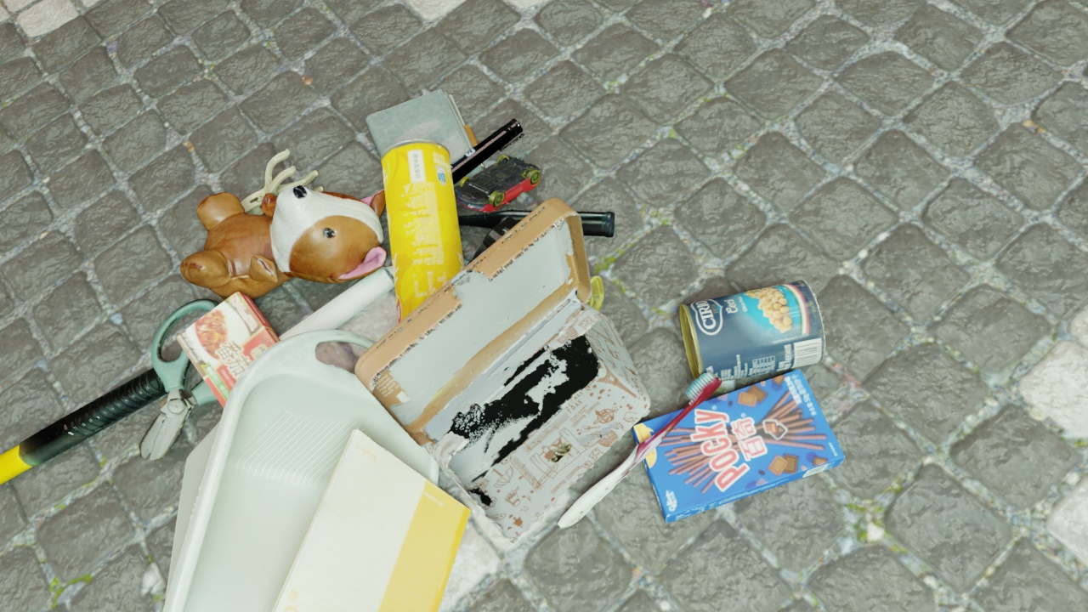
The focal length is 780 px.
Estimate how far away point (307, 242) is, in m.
0.731
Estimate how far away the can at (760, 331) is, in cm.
68.6
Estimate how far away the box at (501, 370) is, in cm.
59.5
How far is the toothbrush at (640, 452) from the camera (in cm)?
65.9
